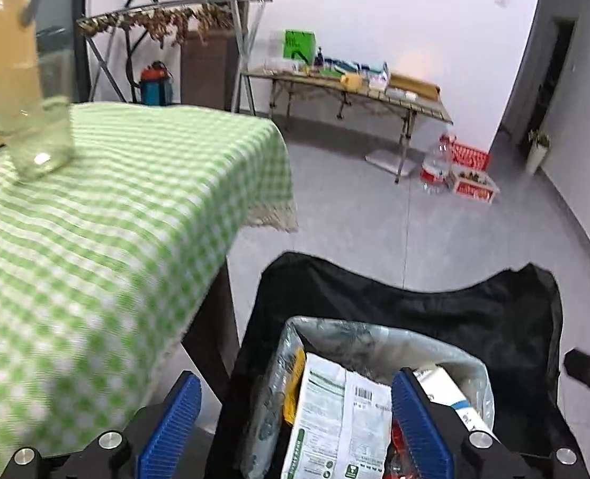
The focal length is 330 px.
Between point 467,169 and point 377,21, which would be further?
point 467,169

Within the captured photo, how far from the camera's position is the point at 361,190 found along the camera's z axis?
1690 mm

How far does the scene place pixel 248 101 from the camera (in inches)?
84.41

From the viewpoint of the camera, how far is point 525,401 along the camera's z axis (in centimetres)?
31.6

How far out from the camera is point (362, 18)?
5.502 feet

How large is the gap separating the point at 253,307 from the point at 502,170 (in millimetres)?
2801

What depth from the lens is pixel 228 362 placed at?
1.629 ft

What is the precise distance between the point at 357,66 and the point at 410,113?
0.474m

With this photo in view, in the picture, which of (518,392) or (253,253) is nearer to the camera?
(518,392)

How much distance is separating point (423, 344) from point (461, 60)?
2030 millimetres

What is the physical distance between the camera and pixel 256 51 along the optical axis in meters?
1.995

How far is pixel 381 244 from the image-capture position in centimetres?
137.6

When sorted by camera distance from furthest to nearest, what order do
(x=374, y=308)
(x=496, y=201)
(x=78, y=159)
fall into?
(x=496, y=201), (x=374, y=308), (x=78, y=159)

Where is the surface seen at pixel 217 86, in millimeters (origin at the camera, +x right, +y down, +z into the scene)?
(-488, -1012, 1915)

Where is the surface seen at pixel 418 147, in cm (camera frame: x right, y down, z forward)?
(83.6, -65.6, 207.4)

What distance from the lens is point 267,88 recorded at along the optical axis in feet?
6.821

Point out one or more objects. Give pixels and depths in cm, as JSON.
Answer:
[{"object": "green checked table", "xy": [60, 253], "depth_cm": 15.3}, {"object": "pale printed liner", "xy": [473, 375], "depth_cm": 33.1}, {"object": "flat white-and-green wrapper", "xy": [336, 444], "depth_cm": 27.0}, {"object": "white milk carton", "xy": [441, 386], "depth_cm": 29.7}, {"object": "black fabric holder", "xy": [404, 296], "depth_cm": 50.7}]

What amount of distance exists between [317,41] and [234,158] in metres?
2.041
